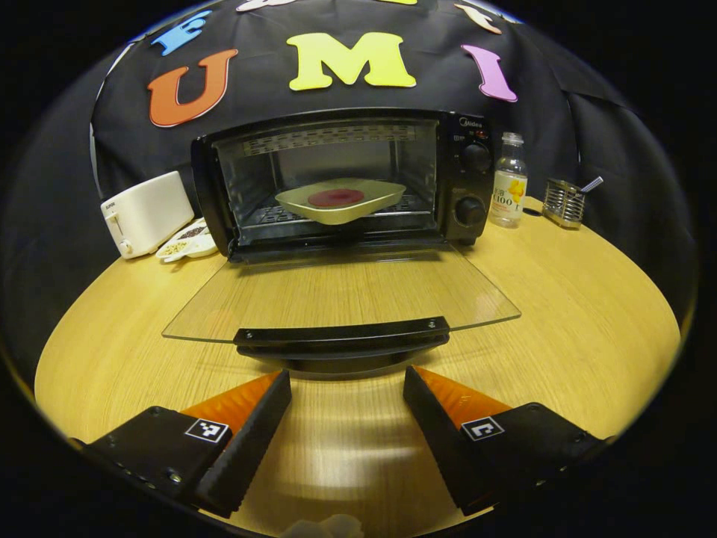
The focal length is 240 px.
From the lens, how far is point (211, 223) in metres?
0.243

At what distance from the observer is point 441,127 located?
7.43 inches

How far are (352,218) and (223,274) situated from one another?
18.0cm

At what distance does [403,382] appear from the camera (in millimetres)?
140

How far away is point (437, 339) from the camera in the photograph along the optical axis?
134mm

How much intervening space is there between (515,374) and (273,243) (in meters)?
0.278

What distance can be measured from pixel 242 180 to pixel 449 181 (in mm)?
251

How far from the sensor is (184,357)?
155mm

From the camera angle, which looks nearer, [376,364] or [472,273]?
[376,364]

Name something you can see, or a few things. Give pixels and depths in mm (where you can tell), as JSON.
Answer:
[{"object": "pale square plate", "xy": [337, 203], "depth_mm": 254}, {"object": "black electric oven", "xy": [463, 178], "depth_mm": 216}, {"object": "glass door", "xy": [337, 295]}]

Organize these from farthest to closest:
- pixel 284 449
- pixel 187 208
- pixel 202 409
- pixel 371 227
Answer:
pixel 187 208 → pixel 371 227 → pixel 284 449 → pixel 202 409

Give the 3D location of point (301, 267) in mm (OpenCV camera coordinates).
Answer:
(-66, -3, 270)

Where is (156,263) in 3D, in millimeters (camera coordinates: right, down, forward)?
(-362, -14, 316)

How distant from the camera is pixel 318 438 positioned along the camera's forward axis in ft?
0.346

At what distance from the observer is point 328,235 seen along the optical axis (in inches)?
10.46

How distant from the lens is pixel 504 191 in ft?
0.981

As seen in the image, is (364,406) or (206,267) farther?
(206,267)

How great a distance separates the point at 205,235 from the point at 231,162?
7.13 inches
